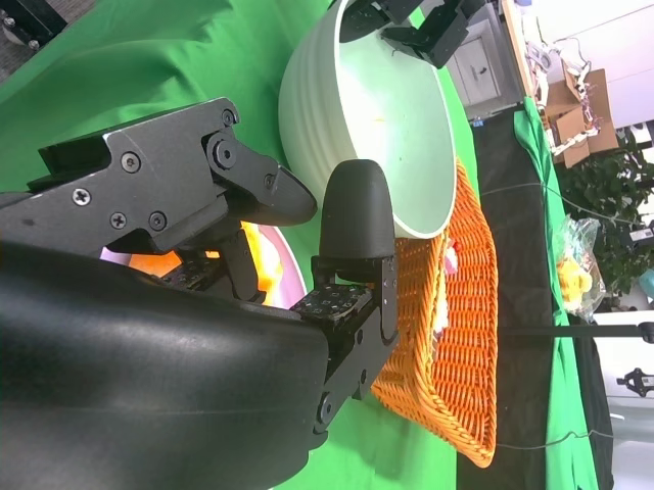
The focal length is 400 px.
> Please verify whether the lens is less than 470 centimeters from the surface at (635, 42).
yes
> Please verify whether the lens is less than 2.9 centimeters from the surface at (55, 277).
no
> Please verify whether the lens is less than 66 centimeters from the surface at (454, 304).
yes
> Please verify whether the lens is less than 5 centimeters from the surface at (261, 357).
no
